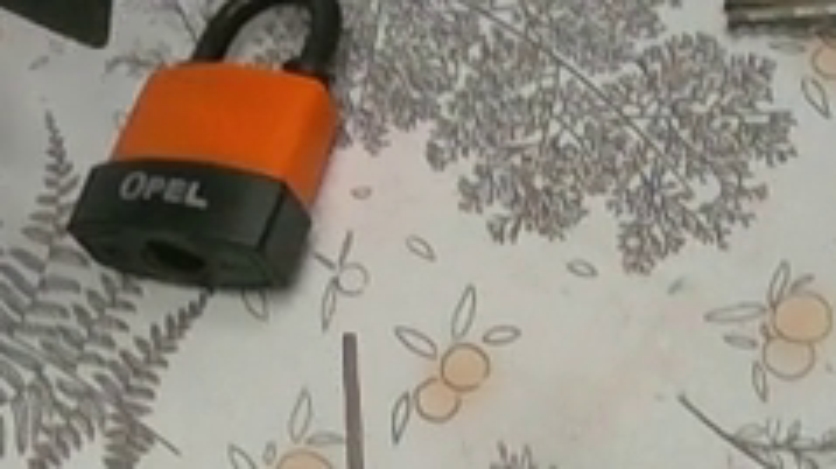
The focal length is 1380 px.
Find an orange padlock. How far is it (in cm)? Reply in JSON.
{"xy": [201, 197], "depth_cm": 26.1}
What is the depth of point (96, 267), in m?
0.295
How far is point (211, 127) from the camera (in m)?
0.270
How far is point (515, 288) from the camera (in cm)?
25.9
